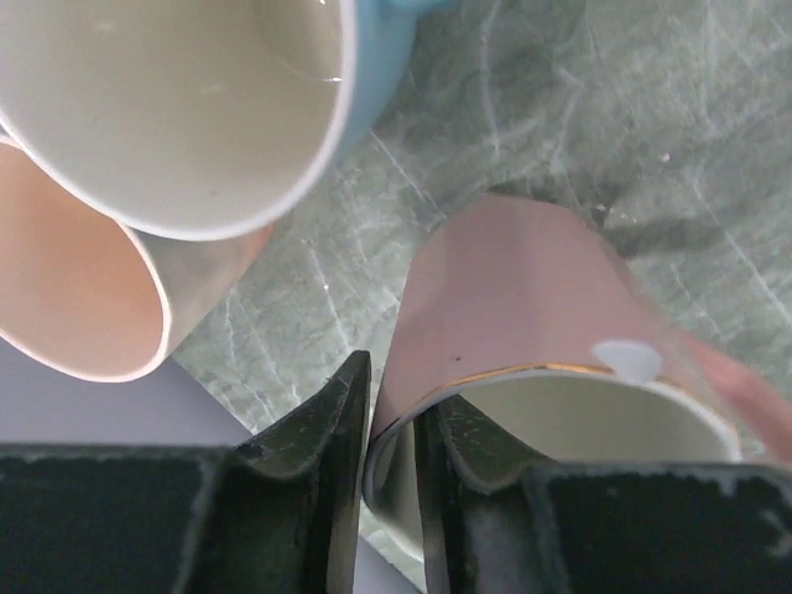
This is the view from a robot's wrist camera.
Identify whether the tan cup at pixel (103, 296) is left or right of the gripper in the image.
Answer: Left
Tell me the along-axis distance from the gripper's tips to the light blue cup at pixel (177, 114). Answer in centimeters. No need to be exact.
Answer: 4 centimeters
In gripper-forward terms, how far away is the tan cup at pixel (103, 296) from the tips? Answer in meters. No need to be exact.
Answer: 0.04 meters
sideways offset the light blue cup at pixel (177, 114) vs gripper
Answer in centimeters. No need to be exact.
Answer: Left 6 centimeters
